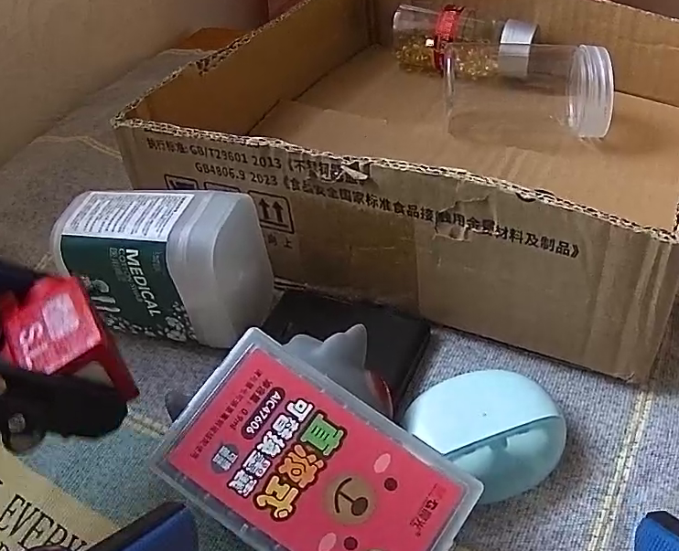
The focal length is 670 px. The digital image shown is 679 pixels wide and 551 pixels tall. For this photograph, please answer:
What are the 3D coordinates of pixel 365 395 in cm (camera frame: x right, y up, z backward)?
(0.8, -3.9, -22.1)

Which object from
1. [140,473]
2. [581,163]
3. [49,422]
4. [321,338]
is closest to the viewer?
[49,422]

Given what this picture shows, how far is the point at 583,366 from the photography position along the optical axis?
25.3 centimetres

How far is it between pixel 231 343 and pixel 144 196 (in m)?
0.07

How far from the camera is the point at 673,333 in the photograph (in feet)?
0.89

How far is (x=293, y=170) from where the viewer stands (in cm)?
26.3

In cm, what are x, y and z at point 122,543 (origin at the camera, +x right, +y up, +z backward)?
(-3.7, -4.3, -10.2)

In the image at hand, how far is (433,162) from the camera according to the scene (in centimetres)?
35.1

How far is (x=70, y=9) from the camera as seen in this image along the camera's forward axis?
472 mm

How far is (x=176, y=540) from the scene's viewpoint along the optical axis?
115 millimetres

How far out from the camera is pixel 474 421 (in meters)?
0.22

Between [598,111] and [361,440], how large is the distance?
0.23 metres

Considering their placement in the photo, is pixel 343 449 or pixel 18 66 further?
pixel 18 66

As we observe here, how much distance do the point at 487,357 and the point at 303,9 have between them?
25.5cm

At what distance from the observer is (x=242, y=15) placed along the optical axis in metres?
0.65

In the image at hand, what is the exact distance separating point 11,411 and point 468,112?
31.4 cm

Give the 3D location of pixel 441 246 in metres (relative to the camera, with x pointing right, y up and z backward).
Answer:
(0.037, 0.011, -0.250)

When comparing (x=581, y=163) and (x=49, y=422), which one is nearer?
(x=49, y=422)

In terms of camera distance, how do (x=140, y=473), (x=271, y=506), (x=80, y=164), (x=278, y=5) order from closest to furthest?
(x=271, y=506)
(x=140, y=473)
(x=80, y=164)
(x=278, y=5)

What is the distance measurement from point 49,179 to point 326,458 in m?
0.30

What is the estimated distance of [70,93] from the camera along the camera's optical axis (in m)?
0.50

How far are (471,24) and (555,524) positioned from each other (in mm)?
313

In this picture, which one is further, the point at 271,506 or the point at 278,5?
the point at 278,5
